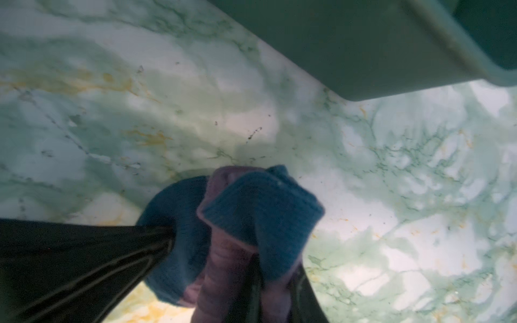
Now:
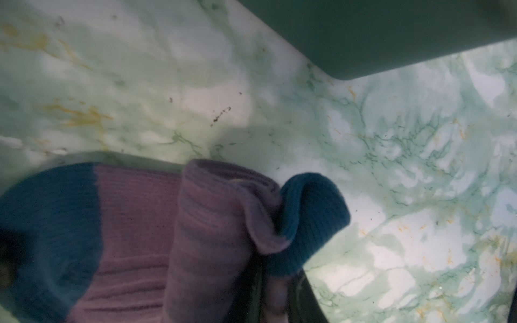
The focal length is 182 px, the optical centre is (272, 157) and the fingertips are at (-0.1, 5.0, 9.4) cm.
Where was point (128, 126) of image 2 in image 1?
[184, 145]
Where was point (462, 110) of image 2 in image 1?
[467, 122]
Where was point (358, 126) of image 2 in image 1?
[369, 139]
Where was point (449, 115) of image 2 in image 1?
[454, 126]
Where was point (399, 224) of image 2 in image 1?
[411, 228]
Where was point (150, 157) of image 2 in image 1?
[200, 168]
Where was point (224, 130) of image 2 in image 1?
[256, 145]
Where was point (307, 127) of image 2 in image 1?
[325, 142]
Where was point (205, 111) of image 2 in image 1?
[242, 131]
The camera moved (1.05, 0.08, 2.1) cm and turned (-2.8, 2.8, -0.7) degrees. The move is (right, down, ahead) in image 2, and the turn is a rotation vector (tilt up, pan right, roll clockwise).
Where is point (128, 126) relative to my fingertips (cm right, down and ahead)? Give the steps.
In image 1: (184, 145)
Lens distortion: small
Corrected for the turn = (184, 145) rotated by (2.8, -2.8, 0.7) degrees = (173, 134)
Parallax in x = 173 - 128 = 45 px
Pixels from centre = 173 - 272 = -99 px
Depth = (focal length * move right - pixels from centre * move ahead) / parallax = (182 * 1.05 - (-99) * 2.1) / 45 = (191.1 - (-207.9)) / 45 = 399 / 45 = 8.9 cm
Right of the camera = (x - centre x) * depth / focal length = (128 - 272) * 8.9 / 182 = -7.0 cm
Down from the camera = (y - centre y) * depth / focal length = (126 - 157) * 8.9 / 182 = -1.5 cm
From the fingertips = (right, down, depth) - fingertips = (-7.0, -1.5, 8.9) - (-0.1, 5.0, 9.4) = (-6.9, -6.5, -0.5) cm
Between the fingers? no
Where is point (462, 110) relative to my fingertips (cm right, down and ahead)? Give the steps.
In image 1: (467, 122)
Lens distortion: small
Corrected for the turn = (467, 122) rotated by (2.8, -2.8, 0.7) degrees = (451, 117)
Parallax in x = 451 - 462 = -11 px
Pixels from centre = 451 - 272 = 179 px
Depth = (focal length * move right - pixels from centre * move ahead) / parallax = (182 * 1.05 - 179 * 2.1) / (-11) = (191.1 - 375.9) / (-11) = -184.8 / (-11) = 16.8 cm
Right of the camera ~ 17.7 cm
Down from the camera ~ -4.1 cm
From the fingertips = (right, down, depth) - fingertips = (17.7, -4.1, 16.8) - (-0.1, 5.0, 9.4) = (17.8, -9.1, 7.4) cm
Between the fingers? no
